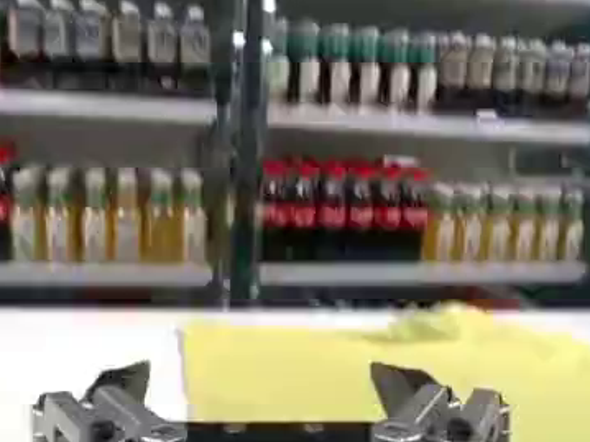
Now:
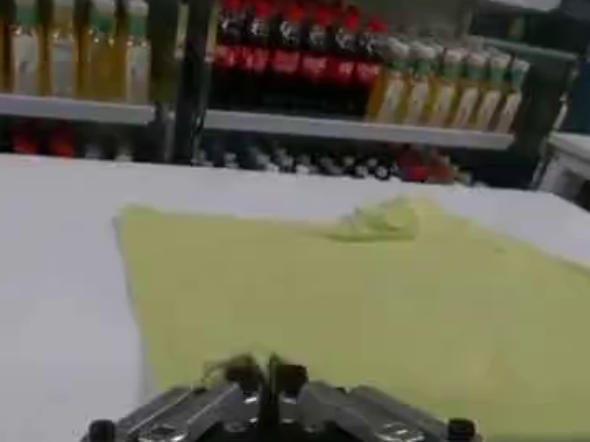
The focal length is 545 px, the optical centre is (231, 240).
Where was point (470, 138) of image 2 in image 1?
[538, 272]
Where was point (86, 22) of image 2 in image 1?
[147, 199]
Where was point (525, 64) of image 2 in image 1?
[577, 193]
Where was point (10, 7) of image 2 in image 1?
[83, 193]
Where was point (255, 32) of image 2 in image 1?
[301, 193]
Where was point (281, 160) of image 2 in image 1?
[341, 307]
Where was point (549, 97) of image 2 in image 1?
out of view
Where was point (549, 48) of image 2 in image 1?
out of view
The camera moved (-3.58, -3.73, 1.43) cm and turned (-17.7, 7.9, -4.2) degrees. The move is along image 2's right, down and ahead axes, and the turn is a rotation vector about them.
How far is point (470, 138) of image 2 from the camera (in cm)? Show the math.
Same point in image 1: (538, 272)
Lens distortion: small
With the camera's turn undone = (538, 272) rotated by (17.7, -7.9, 4.2) degrees = (454, 123)
Shift in x = 454 - 470 = -16 px
Pixels from centre = 454 - 231 = 223 px
Depth = (focal length * move right - pixels from centre * move ahead) / shift = (545 * (-3.58) - 223 * 1.43) / (-16) = (-1951.1 - 318.89) / (-16) = -2269.99 / (-16) = 141.9 cm
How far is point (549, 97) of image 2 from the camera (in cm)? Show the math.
Same point in image 1: out of view, so can't triangulate
Estimated depth: about 137.8 cm
